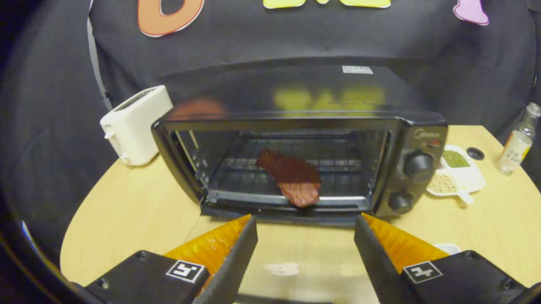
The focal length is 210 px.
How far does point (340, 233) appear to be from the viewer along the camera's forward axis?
0.930 feet

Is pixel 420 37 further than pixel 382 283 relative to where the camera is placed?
Yes

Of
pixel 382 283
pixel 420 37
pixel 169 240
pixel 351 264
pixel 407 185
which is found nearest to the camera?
pixel 382 283

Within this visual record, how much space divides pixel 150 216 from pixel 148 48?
60.5 centimetres

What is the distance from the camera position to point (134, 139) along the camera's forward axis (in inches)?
17.07

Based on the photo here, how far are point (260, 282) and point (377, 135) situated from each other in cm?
26.9

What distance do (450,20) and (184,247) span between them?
0.800 metres

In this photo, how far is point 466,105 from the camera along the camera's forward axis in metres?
0.473

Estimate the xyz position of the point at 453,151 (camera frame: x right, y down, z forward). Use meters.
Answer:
(0.403, 0.008, 0.333)

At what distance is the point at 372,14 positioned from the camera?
40.1cm

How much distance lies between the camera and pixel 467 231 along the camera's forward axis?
0.646 ft

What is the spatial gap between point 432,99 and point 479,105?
24.4 centimetres

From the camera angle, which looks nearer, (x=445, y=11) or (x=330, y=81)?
(x=330, y=81)

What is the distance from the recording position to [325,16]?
0.439 m

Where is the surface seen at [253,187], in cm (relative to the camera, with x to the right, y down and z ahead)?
(-2.8, 6.4, 33.0)

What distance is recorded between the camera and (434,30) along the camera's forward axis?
359 millimetres

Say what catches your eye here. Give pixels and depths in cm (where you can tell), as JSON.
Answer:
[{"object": "white divided dish", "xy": [463, 175], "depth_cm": 27.2}, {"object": "small clear bottle", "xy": [517, 143]}, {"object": "wire rack", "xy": [342, 166]}, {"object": "round wooden table", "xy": [115, 224]}, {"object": "small black cap", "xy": [476, 153], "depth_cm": 31.5}, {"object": "black toaster oven", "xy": [407, 128], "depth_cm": 15.8}]

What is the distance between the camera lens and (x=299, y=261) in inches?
9.93
